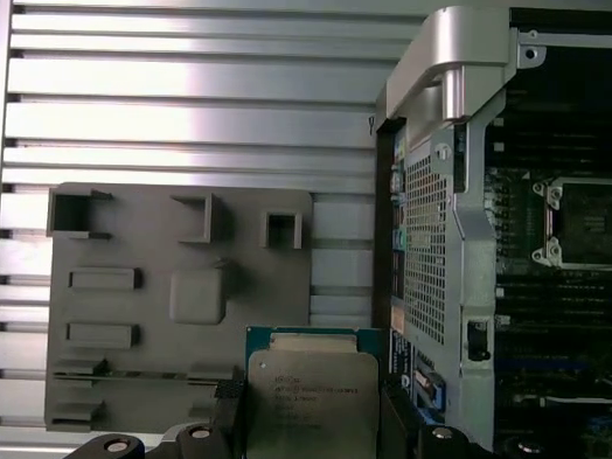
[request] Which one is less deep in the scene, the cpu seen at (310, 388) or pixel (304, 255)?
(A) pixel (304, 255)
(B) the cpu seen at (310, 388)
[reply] (B)
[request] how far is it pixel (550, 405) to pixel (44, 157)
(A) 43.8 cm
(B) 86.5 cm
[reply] (A)
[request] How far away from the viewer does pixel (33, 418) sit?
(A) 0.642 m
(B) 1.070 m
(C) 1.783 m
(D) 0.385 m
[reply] (D)
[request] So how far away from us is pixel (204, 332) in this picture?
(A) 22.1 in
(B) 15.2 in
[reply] (B)
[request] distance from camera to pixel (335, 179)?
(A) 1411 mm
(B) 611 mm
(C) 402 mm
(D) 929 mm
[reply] (C)
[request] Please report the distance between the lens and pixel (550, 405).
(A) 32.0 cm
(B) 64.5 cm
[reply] (A)
